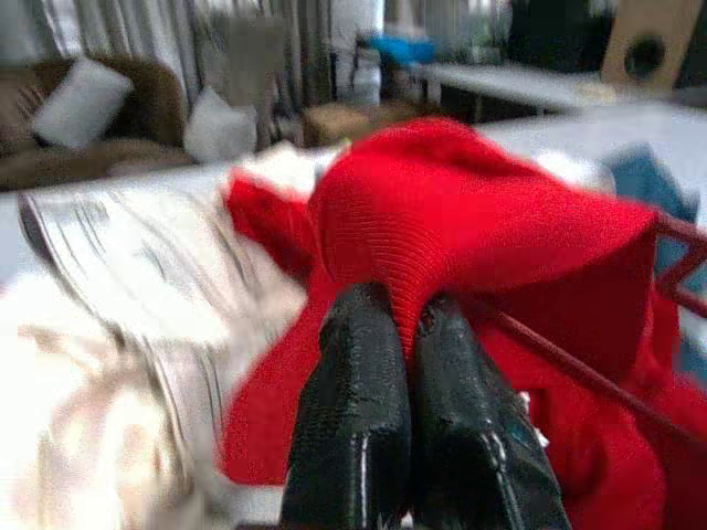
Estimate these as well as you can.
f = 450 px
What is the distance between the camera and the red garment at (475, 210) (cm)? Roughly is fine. 10
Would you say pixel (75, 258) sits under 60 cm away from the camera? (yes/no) Yes
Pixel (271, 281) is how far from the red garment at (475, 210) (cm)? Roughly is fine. 29
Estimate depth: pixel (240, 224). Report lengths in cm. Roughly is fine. 37
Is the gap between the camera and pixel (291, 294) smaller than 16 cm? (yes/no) No
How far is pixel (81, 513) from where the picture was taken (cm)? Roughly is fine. 18
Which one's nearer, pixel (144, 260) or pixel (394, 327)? pixel (394, 327)
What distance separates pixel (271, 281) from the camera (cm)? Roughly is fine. 37
